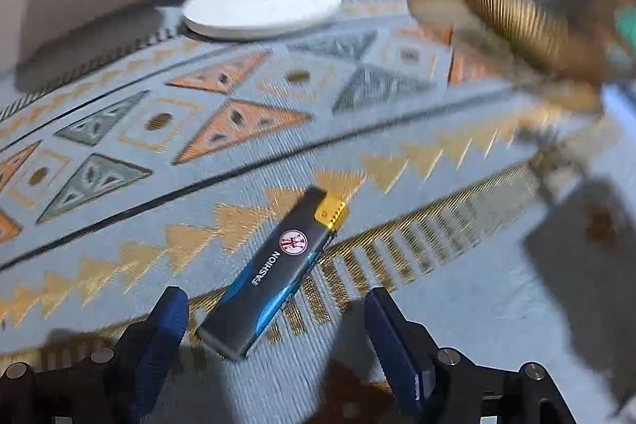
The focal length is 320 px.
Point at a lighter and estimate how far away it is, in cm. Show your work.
Position in the image: (277, 273)
Edges: (254, 256), (297, 289)
Apparent size = √((297 - 254)² + (289 - 256)²) = 54 px
True size ≈ 2.1 cm
Distance = focal length × true size / apparent size = 320 × 2.1 / 54 = 12.4 cm
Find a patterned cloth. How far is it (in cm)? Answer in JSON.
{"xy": [381, 112], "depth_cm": 18.3}
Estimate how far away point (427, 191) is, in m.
0.150
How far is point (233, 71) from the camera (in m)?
0.217
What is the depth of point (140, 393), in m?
0.068
